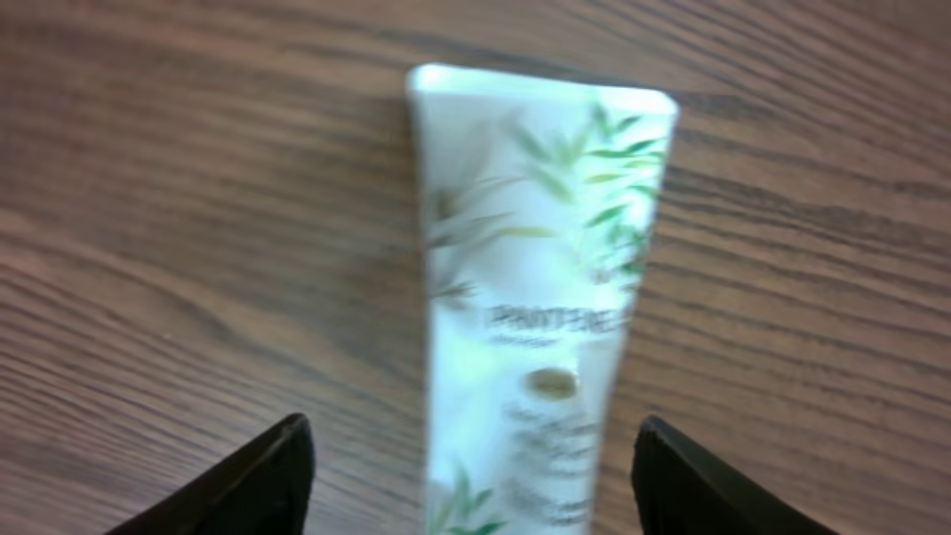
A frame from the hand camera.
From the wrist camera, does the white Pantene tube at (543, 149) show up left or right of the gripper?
Looks like right.
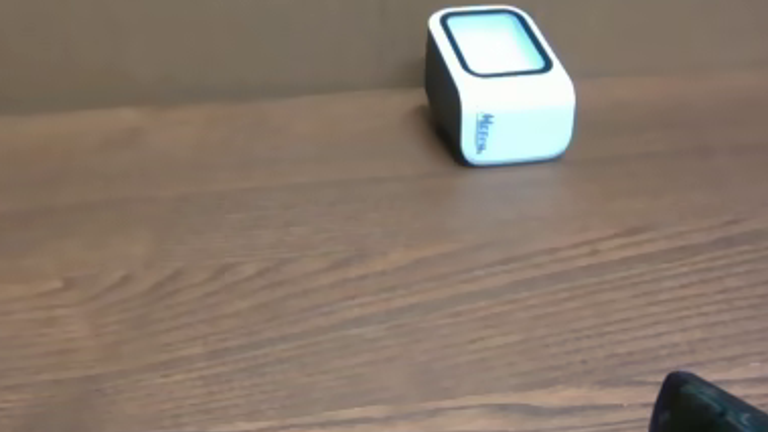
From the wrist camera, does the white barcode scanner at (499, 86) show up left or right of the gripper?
Looks like right.
